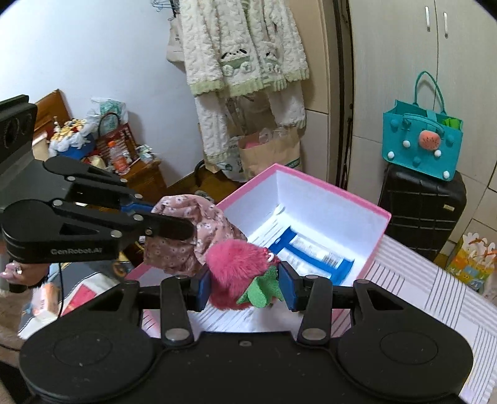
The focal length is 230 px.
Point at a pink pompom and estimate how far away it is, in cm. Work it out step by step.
Position in the image: (233, 261)
Edges: (236, 239), (243, 308)
Size in the image = sqrt((243 - 236)**2 + (308 - 239)**2) = 69 px
True size ~ 4.5 cm
Depth = focal length * true size / size in the image = 230 * 4.5 / 69 = 15.0 cm
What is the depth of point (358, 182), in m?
1.082
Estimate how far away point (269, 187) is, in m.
0.393
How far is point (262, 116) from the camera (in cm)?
131.7
